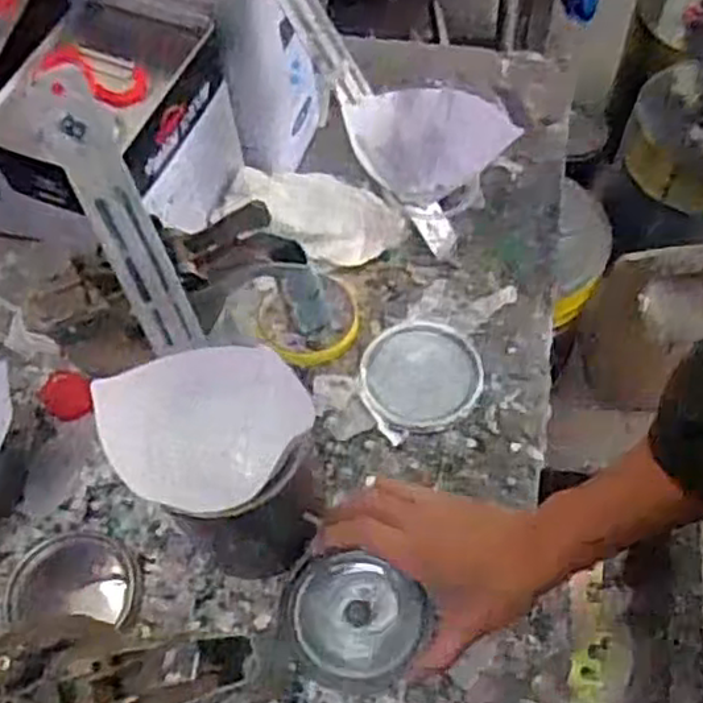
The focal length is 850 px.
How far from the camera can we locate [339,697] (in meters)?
0.555

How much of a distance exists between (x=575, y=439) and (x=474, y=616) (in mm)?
996

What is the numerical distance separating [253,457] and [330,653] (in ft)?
0.460

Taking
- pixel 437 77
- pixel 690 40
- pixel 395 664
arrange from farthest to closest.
1. pixel 690 40
2. pixel 437 77
3. pixel 395 664

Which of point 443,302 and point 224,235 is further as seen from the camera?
point 443,302

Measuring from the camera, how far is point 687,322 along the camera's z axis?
4.324ft

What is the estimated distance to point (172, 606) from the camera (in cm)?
59.7

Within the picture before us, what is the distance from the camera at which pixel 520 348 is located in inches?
27.60

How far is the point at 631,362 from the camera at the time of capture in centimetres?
136.3

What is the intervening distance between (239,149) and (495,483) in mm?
345

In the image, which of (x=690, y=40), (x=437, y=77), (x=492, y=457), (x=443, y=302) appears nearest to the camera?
(x=492, y=457)

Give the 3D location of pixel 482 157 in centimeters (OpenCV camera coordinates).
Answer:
(10.7, -15.1, 69.4)

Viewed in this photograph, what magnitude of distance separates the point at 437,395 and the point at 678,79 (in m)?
1.019

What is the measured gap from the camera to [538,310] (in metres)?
0.723

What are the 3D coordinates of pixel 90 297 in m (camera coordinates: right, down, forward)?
(-0.163, -0.031, 0.551)

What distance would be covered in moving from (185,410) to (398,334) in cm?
21.5

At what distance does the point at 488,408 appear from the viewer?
2.190 ft

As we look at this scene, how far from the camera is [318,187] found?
758mm

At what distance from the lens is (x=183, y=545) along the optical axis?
620mm

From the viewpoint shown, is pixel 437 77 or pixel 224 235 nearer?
pixel 224 235

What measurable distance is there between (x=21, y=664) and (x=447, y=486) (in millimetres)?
325

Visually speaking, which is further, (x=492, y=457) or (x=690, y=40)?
(x=690, y=40)

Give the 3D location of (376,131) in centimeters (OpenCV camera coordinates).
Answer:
(2.2, -16.4, 66.8)
